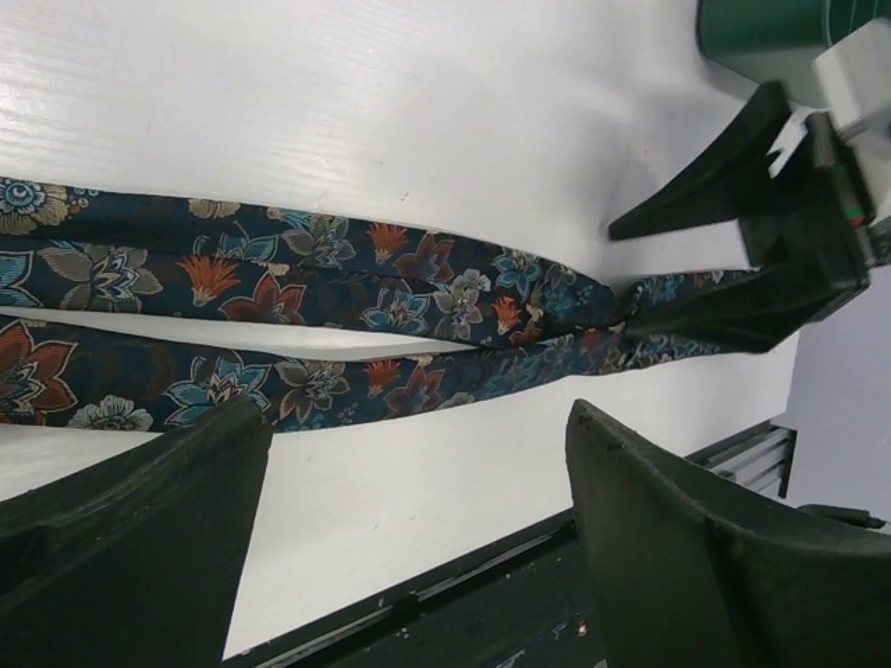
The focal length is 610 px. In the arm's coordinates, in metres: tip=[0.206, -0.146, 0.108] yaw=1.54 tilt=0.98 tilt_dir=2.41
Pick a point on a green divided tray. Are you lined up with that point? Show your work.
Green divided tray: at (762, 35)
Where the gripper would land if lowered vertically: (239, 348)
Gap right in the image ≈ 0.355 m
Gap up in the image ≈ 0.165 m
Image right, in the arm's axes = (cos(yaw), sin(yaw)) = (cos(1.54), sin(1.54)) = (0.031, 1.000)
Image up, in the arm's axes = (-sin(yaw), cos(yaw)) = (-1.000, 0.031)
Move = gap right × image right + gap up × image up = 0.355 × (0.031, 1.000) + 0.165 × (-1.000, 0.031) = (-0.154, 0.360) m
Goal = tip + move = (0.206, -0.146) + (-0.154, 0.360) = (0.052, 0.214) m
Length of the move = √((-0.154)² + 0.360²) = 0.392 m
Lined up (within 0.02 m)? 0.392 ≥ 0.02, so no
